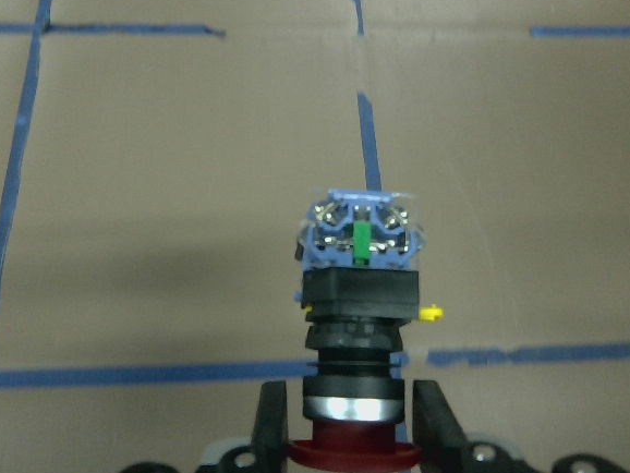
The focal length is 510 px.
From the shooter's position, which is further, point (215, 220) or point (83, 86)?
point (83, 86)

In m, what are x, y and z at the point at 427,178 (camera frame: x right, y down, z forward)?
(0.078, -0.040, 0.349)

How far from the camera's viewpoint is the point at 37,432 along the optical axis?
0.911 feet

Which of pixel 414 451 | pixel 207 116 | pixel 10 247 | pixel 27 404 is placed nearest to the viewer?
pixel 414 451

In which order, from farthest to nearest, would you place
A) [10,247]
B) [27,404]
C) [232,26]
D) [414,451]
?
[232,26] > [10,247] > [27,404] > [414,451]

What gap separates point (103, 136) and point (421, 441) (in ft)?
0.97

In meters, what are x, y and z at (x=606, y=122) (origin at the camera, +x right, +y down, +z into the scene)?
(0.215, -0.084, 0.374)

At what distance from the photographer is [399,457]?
0.425ft

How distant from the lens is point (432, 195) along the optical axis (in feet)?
1.13

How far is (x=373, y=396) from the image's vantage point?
5.23 inches

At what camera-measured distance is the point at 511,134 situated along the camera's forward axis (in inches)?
14.36

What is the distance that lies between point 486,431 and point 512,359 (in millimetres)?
46

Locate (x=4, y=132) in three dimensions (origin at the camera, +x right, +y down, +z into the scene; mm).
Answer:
(-212, -71, 342)

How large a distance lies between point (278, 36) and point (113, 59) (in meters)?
0.12

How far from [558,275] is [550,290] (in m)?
0.01

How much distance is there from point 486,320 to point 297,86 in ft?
0.68

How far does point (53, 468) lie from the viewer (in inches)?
10.72

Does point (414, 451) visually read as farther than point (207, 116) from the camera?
No

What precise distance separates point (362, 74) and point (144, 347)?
243 mm

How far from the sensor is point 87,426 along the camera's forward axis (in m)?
0.28

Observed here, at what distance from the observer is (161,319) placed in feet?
1.00

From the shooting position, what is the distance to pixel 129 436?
280mm

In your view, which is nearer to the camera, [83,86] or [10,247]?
[10,247]
